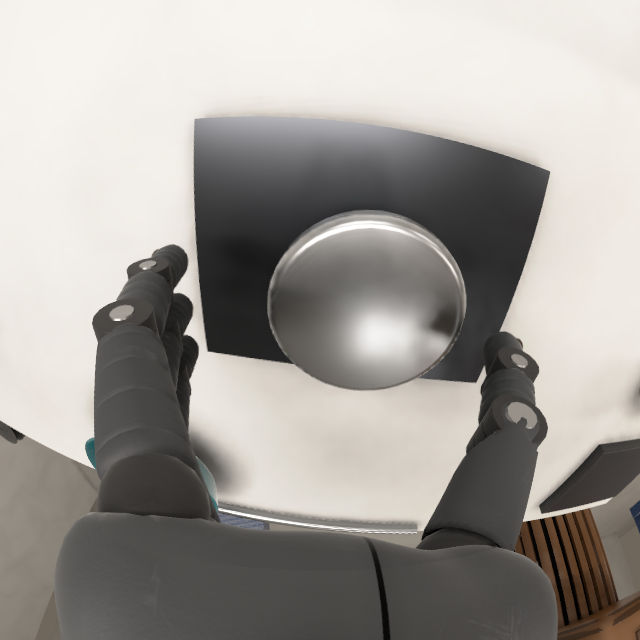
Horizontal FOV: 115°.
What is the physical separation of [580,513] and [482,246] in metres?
0.843

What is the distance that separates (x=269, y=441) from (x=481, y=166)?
253 millimetres

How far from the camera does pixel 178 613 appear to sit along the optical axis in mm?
20

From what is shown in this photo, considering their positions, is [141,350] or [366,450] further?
[366,450]

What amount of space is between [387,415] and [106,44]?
0.316 m

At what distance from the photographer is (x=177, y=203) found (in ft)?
0.523

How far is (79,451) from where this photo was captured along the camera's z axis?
1.124 feet

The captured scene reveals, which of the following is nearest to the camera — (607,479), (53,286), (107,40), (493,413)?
(493,413)

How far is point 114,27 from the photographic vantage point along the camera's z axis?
10.0 centimetres

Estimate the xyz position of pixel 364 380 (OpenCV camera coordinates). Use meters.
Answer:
(0.019, 0.025, 0.131)

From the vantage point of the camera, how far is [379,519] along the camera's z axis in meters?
0.333

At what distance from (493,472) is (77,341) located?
302mm

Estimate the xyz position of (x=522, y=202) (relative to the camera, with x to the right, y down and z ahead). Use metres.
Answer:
(0.103, -0.060, 0.133)

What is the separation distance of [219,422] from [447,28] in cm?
31.1

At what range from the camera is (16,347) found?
0.245 meters

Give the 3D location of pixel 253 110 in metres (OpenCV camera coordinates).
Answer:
(-0.033, -0.103, 0.132)

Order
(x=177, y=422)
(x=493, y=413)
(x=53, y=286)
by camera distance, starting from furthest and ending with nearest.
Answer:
(x=53, y=286) → (x=493, y=413) → (x=177, y=422)

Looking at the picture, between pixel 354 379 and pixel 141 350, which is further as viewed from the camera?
pixel 354 379

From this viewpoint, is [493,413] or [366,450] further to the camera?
[366,450]

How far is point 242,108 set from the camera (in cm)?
13.1

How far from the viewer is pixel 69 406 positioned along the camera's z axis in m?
0.282

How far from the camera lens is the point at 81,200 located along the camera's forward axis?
159 mm

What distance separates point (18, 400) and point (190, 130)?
461mm
